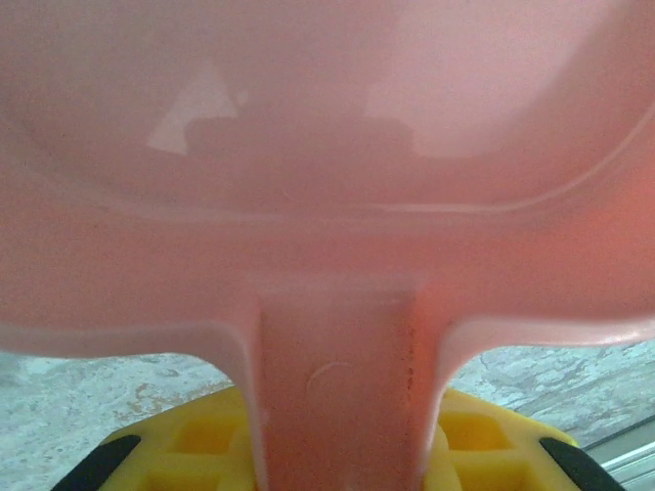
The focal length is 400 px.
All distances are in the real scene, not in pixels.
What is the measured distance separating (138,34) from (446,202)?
61mm

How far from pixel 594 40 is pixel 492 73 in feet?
0.06

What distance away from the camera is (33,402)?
0.468ft

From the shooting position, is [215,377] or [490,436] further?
[215,377]

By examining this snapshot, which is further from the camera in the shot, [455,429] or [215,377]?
[215,377]

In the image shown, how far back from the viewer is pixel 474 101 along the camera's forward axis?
7.2cm

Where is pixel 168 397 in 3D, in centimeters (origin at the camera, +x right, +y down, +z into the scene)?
(-6.1, 5.6, 14.9)

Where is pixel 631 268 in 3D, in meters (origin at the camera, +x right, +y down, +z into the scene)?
(0.044, 0.003, 0.058)

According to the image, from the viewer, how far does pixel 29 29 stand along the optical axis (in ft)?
0.21

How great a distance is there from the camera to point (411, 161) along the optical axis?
2.94 inches

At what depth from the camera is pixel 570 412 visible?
0.628 ft

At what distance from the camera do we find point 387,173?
75mm

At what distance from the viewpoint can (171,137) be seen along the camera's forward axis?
0.07 m

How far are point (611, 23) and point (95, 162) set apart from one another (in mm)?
95

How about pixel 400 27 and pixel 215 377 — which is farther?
pixel 215 377

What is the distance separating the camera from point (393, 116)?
0.238 ft

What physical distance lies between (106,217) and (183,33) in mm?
34

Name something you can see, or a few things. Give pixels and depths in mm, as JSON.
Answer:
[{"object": "pink dustpan", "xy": [328, 153], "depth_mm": 74}]
